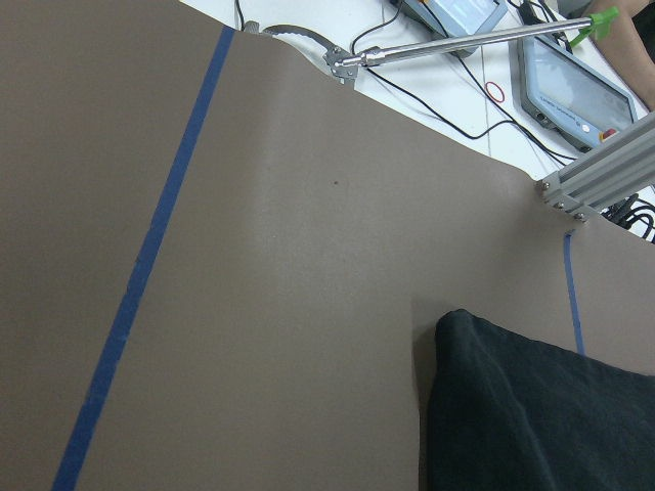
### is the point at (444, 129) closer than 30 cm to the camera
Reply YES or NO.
NO.

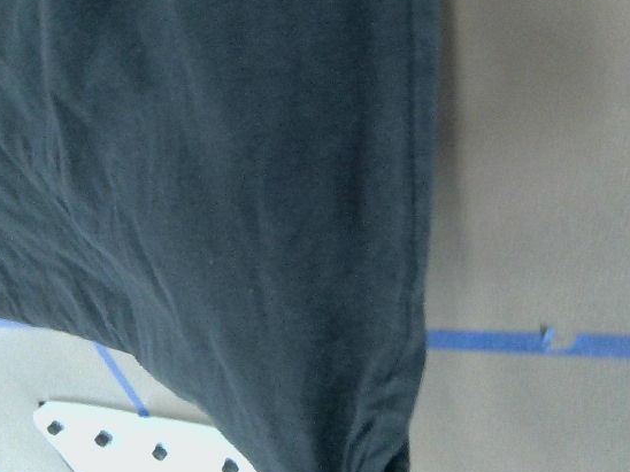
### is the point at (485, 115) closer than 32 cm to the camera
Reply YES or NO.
YES.

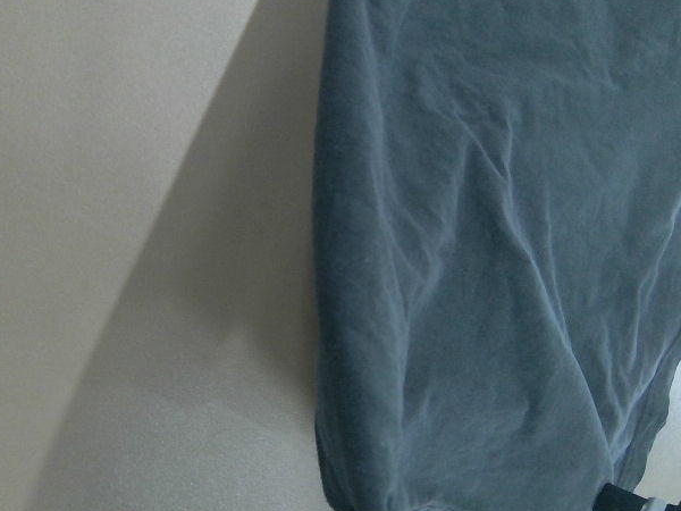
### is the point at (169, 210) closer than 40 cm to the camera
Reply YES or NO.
YES.

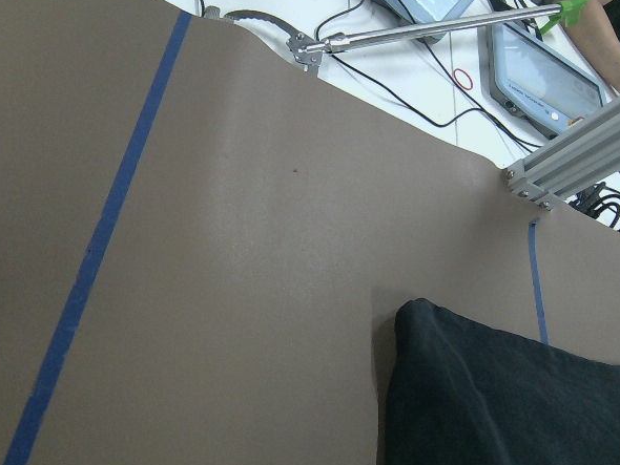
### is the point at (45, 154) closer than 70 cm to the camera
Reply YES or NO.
YES.

